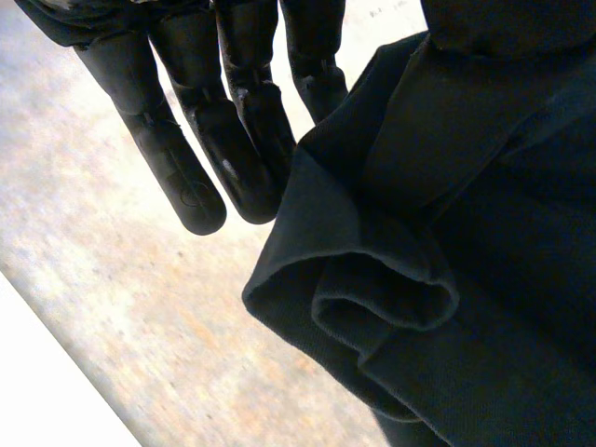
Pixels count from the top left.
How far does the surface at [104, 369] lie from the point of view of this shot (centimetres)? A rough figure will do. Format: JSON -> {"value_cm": 72}
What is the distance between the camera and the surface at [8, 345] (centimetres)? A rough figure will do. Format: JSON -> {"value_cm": 72}
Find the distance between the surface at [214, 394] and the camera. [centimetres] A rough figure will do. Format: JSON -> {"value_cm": 70}
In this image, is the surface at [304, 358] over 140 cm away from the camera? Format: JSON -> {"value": false}
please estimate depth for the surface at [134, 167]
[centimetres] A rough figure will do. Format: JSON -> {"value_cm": 81}
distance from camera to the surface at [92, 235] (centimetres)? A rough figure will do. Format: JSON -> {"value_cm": 78}
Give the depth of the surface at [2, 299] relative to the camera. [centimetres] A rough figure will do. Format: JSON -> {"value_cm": 74}
